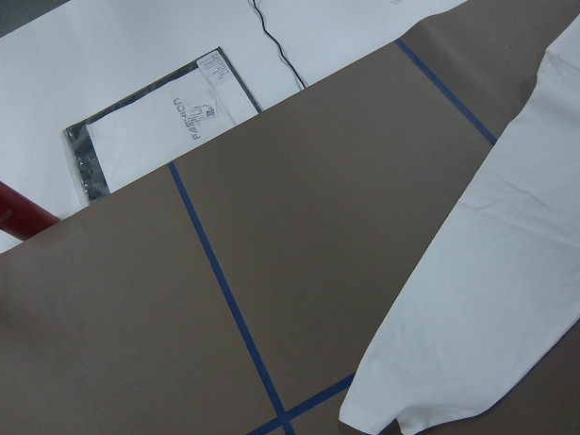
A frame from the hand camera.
Could you estimate how far the surface at (540, 120) is from the camera?
A) 57.8 cm
B) 98.4 cm
C) 167.8 cm
D) 33.9 cm
Answer: A
From where the camera stands, is the surface at (147, 274) or the surface at (503, 313) closer?
A) the surface at (147, 274)
B) the surface at (503, 313)
Answer: B
Find the depth of the surface at (266, 402).
A) 103.9 cm
B) 49.5 cm
Answer: B
How far does the camera sit from the surface at (375, 15)?
A) 19.0 cm
B) 52.0 cm
C) 31.4 cm
D) 86.2 cm
Answer: D
